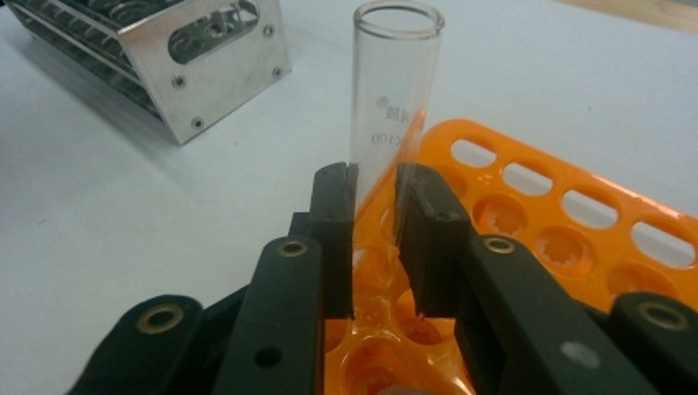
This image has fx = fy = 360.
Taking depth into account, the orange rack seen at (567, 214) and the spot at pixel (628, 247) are 0.8 inches apart.
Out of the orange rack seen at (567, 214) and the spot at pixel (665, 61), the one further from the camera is the spot at pixel (665, 61).
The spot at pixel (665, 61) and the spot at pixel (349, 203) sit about 11.5 inches from each other.
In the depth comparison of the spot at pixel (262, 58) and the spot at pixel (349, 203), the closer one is the spot at pixel (349, 203).
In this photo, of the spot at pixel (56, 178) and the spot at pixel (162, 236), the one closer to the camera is the spot at pixel (162, 236).
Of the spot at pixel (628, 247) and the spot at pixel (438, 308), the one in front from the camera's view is the spot at pixel (438, 308).
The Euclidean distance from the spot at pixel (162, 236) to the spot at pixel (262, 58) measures 5.3 inches.
